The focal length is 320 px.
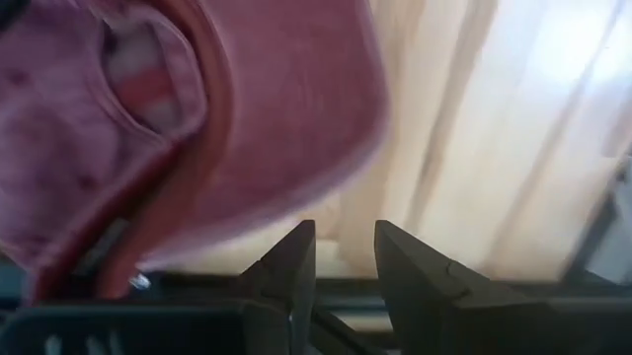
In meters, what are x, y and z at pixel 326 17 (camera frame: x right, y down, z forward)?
(0.004, -0.075, 0.146)

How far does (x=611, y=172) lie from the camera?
0.708ft

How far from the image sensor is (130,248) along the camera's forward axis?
15.0 centimetres

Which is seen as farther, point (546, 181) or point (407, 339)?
point (546, 181)

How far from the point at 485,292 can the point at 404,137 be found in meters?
0.149

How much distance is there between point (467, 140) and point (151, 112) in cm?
18.5

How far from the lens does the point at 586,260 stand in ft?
0.866

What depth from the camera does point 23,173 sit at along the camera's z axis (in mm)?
157

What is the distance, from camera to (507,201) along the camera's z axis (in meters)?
0.233

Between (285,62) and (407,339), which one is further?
(285,62)

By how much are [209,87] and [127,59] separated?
0.132ft

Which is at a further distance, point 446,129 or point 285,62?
point 446,129

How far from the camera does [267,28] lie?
14.6 centimetres

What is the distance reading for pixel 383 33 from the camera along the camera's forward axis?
0.171 metres

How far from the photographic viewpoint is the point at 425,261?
0.242ft

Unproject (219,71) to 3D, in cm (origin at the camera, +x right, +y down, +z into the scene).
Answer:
(-4.5, -5.0, 14.7)

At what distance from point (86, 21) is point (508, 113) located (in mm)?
230

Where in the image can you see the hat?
[197,128]
